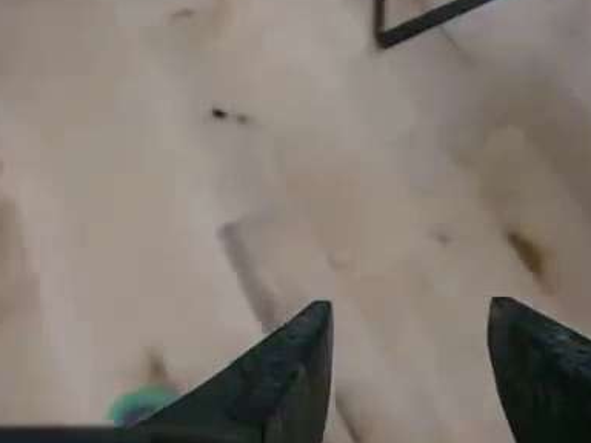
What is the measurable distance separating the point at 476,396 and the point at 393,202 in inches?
4.17

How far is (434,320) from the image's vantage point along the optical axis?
0.234 meters

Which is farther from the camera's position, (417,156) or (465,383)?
(417,156)

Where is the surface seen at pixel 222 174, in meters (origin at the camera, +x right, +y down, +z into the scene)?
(-0.039, -0.026, 0.283)

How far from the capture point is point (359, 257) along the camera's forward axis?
0.828ft

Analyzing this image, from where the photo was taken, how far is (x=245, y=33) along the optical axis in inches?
12.83

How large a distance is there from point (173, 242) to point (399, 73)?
165mm

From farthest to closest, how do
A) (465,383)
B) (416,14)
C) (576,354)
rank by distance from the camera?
(416,14)
(465,383)
(576,354)

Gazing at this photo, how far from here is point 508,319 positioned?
0.088 m

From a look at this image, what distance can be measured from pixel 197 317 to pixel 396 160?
0.134 m

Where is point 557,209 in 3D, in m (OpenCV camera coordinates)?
(0.140, -0.006, 0.250)

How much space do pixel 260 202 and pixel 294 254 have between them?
0.036 m

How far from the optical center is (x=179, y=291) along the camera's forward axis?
25.7cm

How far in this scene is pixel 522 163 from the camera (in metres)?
0.264

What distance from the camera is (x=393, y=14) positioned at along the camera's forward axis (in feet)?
1.049

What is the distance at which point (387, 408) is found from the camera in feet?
0.722

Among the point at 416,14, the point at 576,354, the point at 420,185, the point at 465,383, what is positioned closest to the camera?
the point at 576,354

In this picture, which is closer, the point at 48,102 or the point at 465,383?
the point at 465,383

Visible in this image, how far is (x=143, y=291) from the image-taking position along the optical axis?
0.259 metres

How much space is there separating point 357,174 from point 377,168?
1.2 centimetres

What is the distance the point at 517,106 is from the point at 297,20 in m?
0.150

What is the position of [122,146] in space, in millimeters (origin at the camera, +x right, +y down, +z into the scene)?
(-97, -42, 298)

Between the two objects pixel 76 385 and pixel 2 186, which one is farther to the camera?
pixel 2 186
